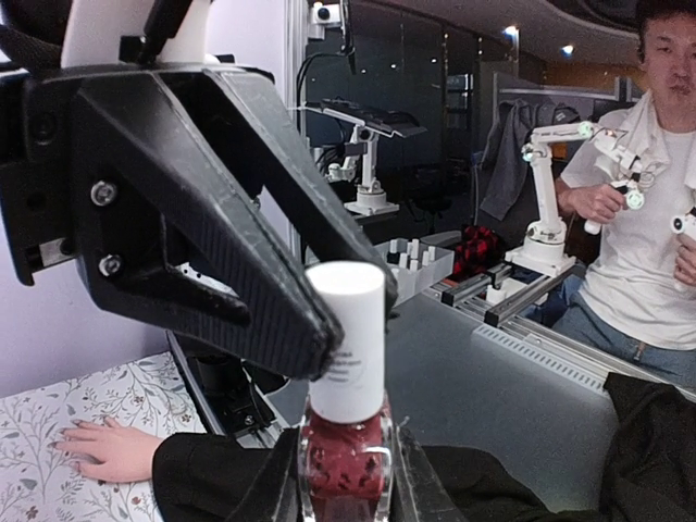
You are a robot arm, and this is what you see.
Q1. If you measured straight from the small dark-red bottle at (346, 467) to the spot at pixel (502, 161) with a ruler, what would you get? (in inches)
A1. 60.8

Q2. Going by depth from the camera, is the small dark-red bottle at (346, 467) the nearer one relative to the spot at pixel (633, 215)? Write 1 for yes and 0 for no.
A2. 1

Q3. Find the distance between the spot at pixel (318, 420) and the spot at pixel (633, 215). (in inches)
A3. 35.4

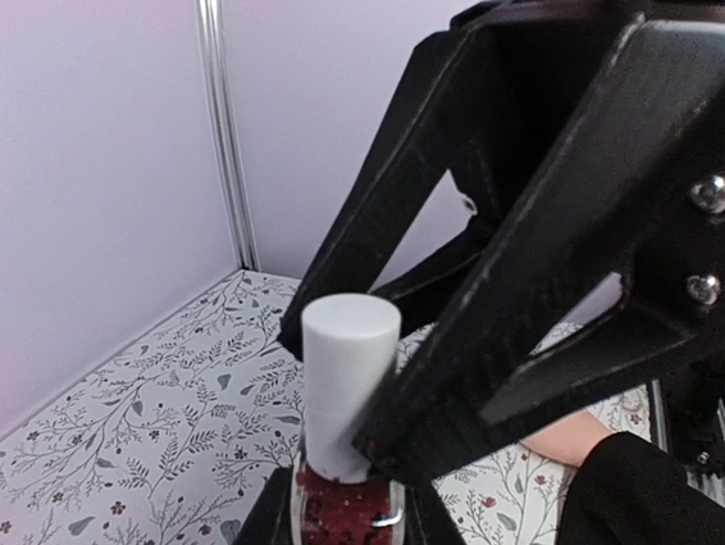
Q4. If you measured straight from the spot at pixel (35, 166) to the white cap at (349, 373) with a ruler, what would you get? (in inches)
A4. 23.5

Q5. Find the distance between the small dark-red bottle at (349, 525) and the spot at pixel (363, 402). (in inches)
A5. 0.9

